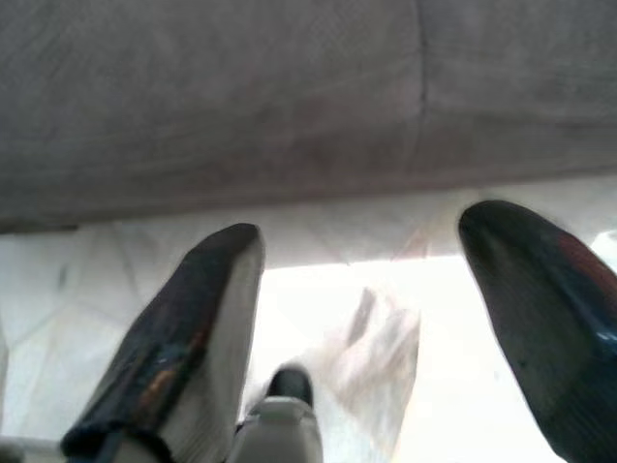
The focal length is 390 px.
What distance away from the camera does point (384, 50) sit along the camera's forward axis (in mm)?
308

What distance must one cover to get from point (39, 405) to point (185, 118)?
619mm

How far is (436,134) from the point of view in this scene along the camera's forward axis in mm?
400

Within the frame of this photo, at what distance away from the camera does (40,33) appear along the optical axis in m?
0.28

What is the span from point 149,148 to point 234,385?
32.5 centimetres

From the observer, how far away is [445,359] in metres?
0.61

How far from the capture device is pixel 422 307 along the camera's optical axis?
645mm

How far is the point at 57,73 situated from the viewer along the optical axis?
0.29 meters

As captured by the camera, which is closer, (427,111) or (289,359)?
(427,111)

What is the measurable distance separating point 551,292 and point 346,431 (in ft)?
1.99

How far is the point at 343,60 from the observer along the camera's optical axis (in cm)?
30.8

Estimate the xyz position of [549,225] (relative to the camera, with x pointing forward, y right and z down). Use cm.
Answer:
(7.6, 4.7, -0.1)

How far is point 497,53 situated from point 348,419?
0.53m

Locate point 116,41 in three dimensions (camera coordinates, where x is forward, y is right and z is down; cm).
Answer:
(28.2, -14.0, -13.9)

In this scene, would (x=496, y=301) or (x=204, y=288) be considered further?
(x=496, y=301)

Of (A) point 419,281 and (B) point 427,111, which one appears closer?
(B) point 427,111

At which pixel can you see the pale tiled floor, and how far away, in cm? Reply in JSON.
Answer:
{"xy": [327, 281], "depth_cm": 67.6}

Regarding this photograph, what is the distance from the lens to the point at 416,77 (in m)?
0.32
